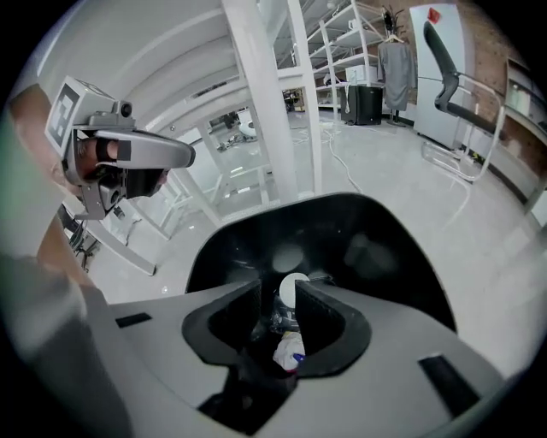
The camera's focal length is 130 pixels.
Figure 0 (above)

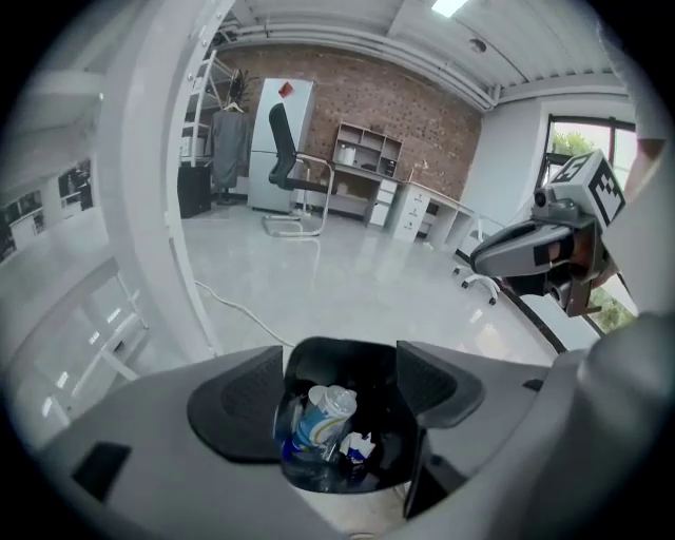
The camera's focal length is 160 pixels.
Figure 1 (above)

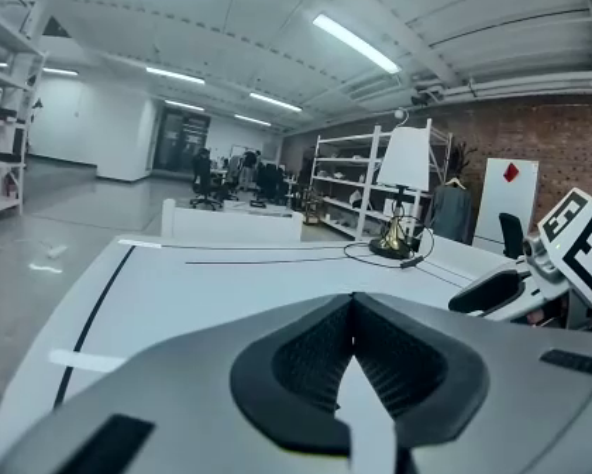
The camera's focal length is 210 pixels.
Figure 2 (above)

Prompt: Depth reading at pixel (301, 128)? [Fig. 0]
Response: Approximately 1495 mm

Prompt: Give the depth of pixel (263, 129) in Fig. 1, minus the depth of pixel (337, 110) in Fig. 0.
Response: -802 mm

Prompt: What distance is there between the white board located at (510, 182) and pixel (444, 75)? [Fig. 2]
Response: Approximately 1808 mm

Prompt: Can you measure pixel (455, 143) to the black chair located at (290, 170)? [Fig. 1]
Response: Approximately 2680 mm

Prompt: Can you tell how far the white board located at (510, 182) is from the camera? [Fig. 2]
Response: Approximately 1314 mm

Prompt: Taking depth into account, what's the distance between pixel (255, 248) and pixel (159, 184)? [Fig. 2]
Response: Approximately 6052 mm

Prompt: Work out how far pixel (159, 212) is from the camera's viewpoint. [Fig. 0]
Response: Approximately 870 mm

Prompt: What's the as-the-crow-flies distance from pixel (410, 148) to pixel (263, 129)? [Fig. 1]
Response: Approximately 1996 mm

